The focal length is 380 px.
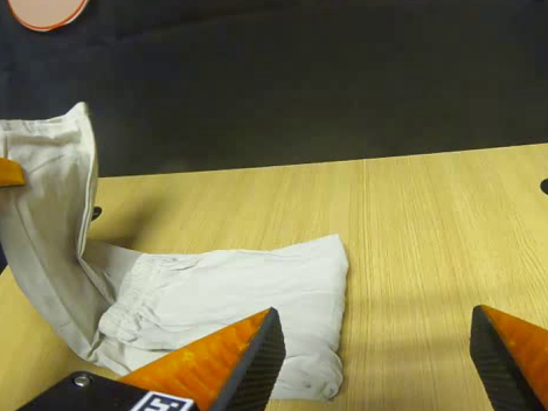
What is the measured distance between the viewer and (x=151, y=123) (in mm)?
603

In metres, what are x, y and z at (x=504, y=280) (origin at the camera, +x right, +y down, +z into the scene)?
(0.226, 0.096, 0.322)

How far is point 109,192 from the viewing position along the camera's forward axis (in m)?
0.679

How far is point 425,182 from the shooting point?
485mm

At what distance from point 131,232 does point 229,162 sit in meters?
0.214

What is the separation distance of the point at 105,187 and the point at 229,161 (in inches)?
10.82

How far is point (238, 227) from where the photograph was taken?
1.674ft

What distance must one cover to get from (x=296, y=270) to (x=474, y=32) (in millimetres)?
390

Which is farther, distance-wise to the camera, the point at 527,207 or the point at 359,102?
the point at 359,102

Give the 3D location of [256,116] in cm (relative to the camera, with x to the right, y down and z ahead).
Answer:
(-3.0, -15.0, 55.0)

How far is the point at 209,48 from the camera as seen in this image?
0.473 m

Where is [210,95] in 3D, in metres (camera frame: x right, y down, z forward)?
(-0.101, -0.182, 0.538)

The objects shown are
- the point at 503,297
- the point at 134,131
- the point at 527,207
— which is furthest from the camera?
the point at 134,131

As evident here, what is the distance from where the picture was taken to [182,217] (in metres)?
0.558

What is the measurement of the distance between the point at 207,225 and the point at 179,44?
29.0cm

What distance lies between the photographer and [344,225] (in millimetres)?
462

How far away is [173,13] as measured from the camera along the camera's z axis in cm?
43.8

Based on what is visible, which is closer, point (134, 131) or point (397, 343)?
point (397, 343)

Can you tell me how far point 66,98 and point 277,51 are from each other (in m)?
0.417

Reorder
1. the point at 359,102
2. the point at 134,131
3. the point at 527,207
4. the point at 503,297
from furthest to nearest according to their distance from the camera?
the point at 134,131, the point at 359,102, the point at 527,207, the point at 503,297

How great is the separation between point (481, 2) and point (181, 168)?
567 mm

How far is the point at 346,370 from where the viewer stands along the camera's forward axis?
11.99 inches
